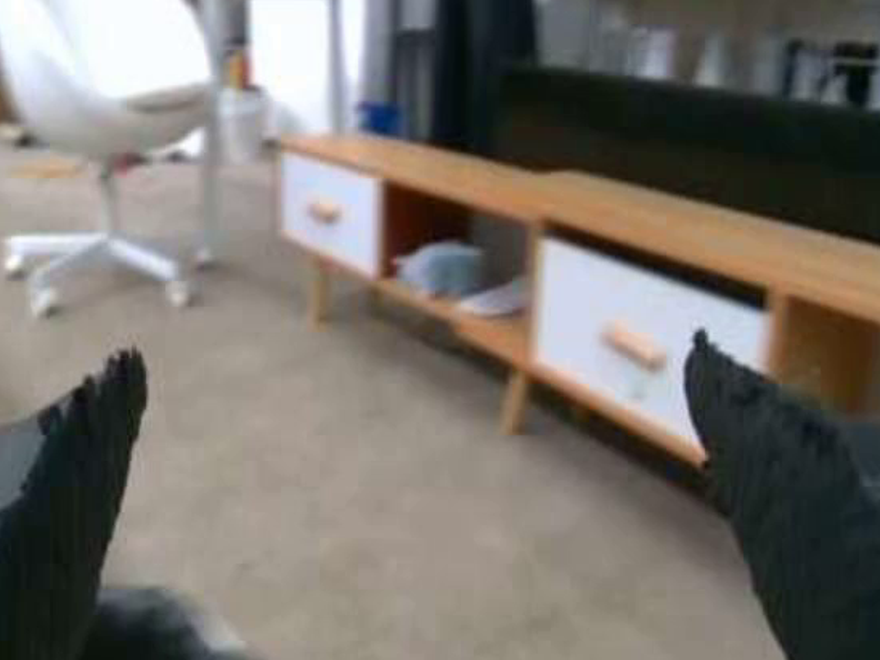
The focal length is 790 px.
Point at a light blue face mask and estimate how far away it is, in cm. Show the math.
Pixel: (440, 270)
Edge pixels: (397, 268), (482, 268)
Apparent size = 482 - 397 = 85 px
Actual size ≈ 19.9 cm
Depth = focal length · actual size / apparent size = 790 · 19.9 / 85 = 185.0 cm
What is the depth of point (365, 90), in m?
3.982
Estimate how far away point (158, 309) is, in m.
2.249
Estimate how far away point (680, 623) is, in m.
1.168
